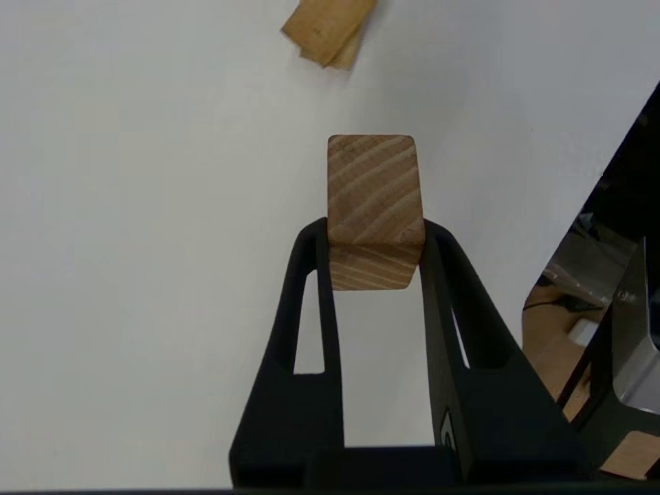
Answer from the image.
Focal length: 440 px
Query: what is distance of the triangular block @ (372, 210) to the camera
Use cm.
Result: 12.1 cm
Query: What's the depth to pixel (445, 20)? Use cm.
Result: 26.2 cm
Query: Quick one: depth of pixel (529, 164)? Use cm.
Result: 29.5 cm
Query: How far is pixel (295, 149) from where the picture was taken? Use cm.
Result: 29.4 cm
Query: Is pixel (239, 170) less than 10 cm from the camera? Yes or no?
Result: No
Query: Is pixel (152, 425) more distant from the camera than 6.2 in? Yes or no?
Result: Yes
